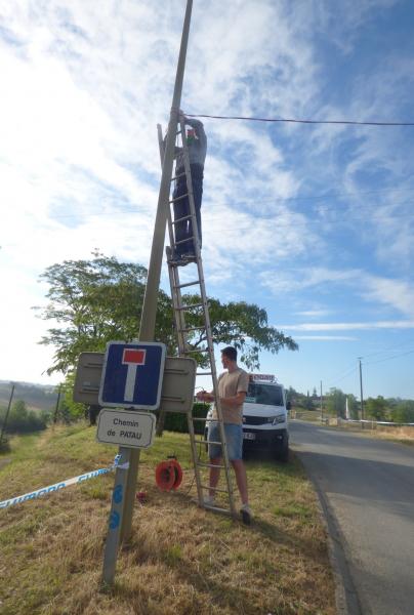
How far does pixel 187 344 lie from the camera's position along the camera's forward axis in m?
5.19

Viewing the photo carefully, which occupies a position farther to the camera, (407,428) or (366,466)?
(407,428)

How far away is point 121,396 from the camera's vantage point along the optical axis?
2.89 metres

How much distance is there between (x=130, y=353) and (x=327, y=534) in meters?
3.30

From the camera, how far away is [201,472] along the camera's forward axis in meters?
7.10

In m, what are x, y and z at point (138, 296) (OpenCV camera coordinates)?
(-2.12, -0.34, 12.50)

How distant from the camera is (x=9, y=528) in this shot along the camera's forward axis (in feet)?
12.7

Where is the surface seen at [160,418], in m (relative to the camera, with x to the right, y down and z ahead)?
(-1.47, 3.51, 12.66)

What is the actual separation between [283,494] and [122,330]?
27.5ft

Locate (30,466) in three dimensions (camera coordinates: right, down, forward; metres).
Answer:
(-3.15, 2.84, 7.15)

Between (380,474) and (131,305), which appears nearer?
(380,474)

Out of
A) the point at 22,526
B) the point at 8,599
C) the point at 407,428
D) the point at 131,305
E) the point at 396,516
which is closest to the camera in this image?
the point at 8,599

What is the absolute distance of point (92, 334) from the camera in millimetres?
16062

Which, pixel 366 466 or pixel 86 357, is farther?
pixel 366 466

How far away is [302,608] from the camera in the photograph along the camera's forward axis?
2822 mm

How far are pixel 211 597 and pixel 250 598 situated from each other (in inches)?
11.2

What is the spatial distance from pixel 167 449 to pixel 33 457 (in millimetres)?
2947

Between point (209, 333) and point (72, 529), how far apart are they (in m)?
2.35

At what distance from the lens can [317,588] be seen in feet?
10.3

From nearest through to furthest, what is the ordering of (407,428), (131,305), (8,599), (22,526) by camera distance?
(8,599) < (22,526) < (131,305) < (407,428)

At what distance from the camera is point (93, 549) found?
10.8 ft

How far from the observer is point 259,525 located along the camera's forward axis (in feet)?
14.5

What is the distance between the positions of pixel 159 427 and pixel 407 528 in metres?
8.70
